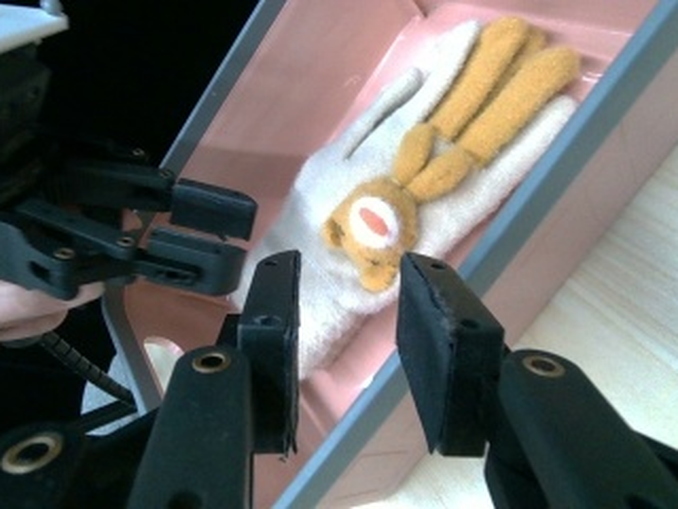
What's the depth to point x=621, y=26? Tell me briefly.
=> From the lens, point x=621, y=26 is about 21.0cm away.
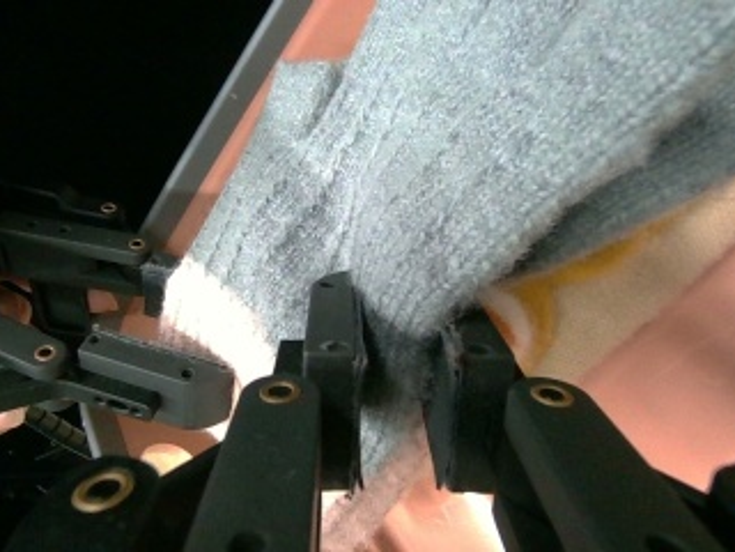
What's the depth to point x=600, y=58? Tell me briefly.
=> From the lens, point x=600, y=58 is about 7.8cm away.
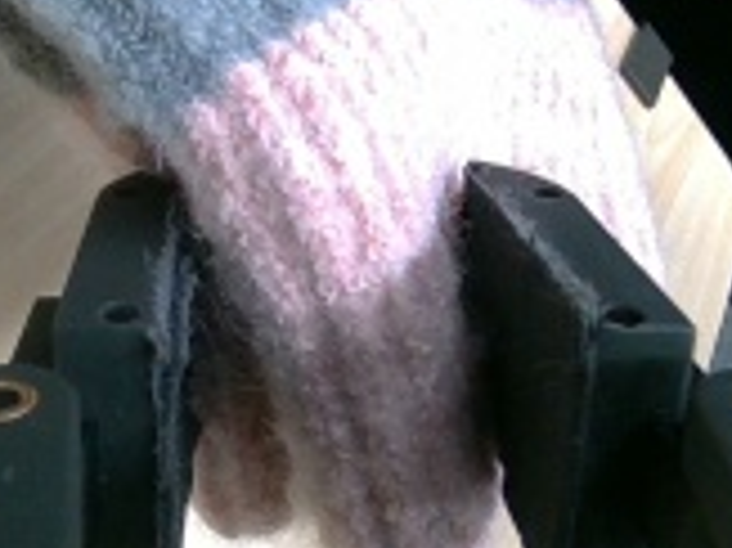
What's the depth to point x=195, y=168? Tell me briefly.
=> From the lens, point x=195, y=168 is about 8.4cm away.
